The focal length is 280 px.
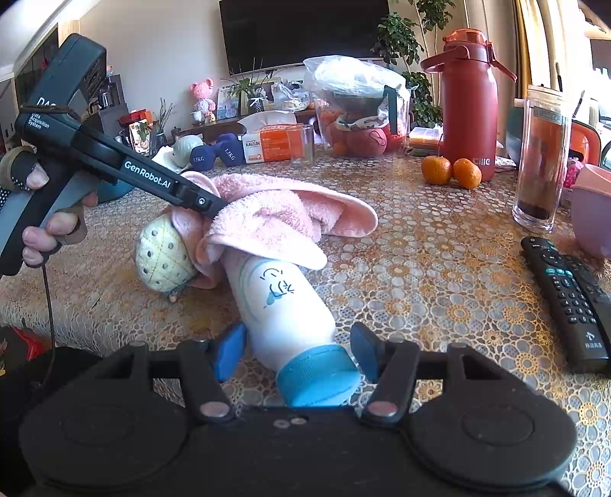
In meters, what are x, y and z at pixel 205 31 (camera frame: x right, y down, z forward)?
(-0.752, -1.814, 1.597)

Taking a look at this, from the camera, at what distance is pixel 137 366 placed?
68mm

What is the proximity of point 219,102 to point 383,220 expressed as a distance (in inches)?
85.28

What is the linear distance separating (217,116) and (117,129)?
3.634ft

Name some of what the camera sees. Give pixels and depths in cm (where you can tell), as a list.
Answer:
- blue cap (319,377): 10.6 cm
- towel (275,214): 20.5 cm
- red flask (470,111): 34.3 cm
- glass jar (542,161)
- black remote (569,298)
- cream perforated ball (164,260): 19.7 cm

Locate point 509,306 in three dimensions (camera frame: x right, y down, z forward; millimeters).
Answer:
(166, 36, 180)

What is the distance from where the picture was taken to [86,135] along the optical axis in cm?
11.6

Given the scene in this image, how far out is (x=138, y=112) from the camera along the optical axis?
206.1cm

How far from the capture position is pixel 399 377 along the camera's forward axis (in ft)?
0.23

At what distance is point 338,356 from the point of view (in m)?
0.12

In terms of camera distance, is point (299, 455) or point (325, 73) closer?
point (299, 455)

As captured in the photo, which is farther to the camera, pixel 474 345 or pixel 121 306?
pixel 121 306

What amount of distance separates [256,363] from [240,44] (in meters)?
2.20

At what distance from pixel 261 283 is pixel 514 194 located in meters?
0.44

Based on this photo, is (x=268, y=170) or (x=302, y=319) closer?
(x=302, y=319)

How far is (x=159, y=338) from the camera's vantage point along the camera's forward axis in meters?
0.20

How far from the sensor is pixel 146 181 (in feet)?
0.49

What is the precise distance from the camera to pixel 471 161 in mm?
358
